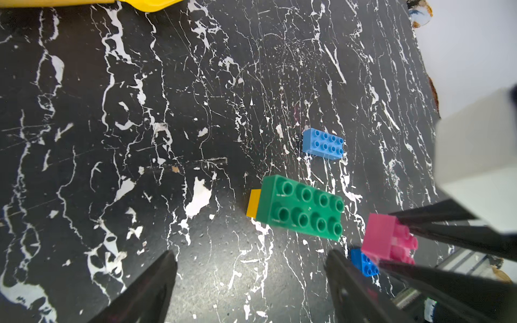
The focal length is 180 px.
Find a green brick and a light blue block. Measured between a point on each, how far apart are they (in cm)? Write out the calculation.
Green brick: at (299, 207), depth ≈ 12.5 cm
Light blue block: at (322, 144), depth ≈ 27.3 cm
Difference across the image ≈ 8.9 cm
Depth difference = 27.3 - 12.5 = 14.8 cm
Total distance = √(difference across the image² + depth difference²) = √(8.9² + 14.8²) = 17.3 cm
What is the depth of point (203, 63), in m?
0.239
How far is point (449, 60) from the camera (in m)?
0.490
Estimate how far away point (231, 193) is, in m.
0.225
